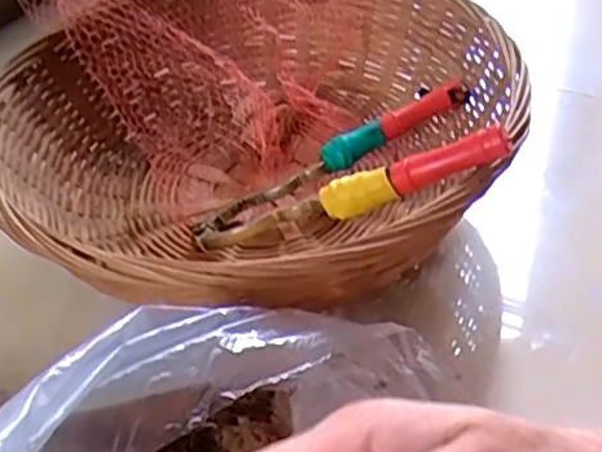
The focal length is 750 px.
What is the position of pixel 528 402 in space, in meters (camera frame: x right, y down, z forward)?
(0.099, 0.076, 0.321)

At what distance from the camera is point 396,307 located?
1.164 feet

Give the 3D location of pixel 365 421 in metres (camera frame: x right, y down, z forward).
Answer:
(0.016, 0.048, 0.186)

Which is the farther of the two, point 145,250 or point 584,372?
point 145,250

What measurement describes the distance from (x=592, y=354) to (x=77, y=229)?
0.857 feet

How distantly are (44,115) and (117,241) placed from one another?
8.7cm

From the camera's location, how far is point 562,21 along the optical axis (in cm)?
118.5

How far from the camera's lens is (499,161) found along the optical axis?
30.1 centimetres

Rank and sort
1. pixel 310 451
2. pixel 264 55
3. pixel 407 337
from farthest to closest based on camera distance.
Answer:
pixel 264 55
pixel 407 337
pixel 310 451

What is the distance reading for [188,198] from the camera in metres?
0.424

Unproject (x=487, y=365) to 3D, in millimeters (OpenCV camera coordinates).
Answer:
(82, 62, 329)

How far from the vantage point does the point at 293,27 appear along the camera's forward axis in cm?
48.6

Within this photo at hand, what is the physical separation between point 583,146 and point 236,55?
22.4 cm

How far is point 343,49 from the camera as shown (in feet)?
1.584

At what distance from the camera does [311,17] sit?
481 mm

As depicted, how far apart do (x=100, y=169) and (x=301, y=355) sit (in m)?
0.229

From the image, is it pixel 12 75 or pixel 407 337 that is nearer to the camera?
pixel 407 337

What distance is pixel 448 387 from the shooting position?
317mm

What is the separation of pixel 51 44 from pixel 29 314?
15.3 centimetres

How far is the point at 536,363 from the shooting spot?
13.07 inches

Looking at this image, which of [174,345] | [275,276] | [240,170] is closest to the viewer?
[174,345]

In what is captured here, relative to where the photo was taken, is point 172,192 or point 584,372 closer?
point 584,372

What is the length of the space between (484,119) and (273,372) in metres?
0.207
